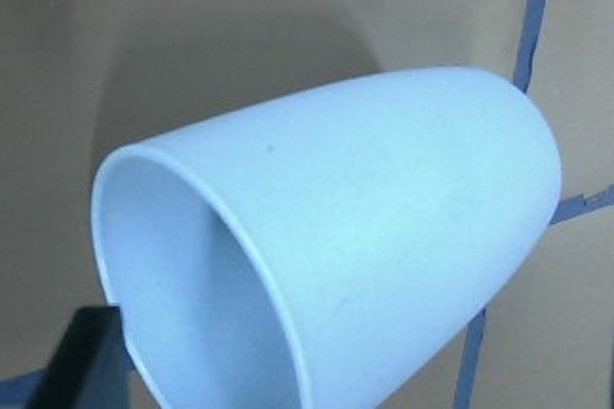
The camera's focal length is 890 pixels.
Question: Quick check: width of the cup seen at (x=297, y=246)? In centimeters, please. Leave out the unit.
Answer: 7.1

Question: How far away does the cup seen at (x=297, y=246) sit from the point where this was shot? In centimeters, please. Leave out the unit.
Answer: 16.9

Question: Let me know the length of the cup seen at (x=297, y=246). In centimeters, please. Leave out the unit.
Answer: 11.8

